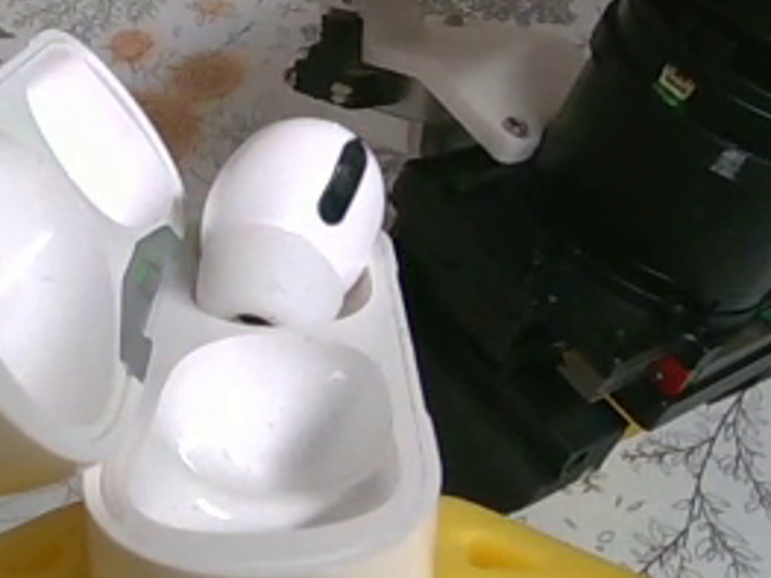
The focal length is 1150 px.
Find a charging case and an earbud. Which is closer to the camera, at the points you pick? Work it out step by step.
Charging case: at (4, 333), depth ≈ 6.4 cm
Earbud: at (297, 200), depth ≈ 9.4 cm
Comparison: 6.4 < 9.4
Closer: charging case
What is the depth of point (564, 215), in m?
0.234
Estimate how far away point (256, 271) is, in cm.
8.9
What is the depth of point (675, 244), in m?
0.219
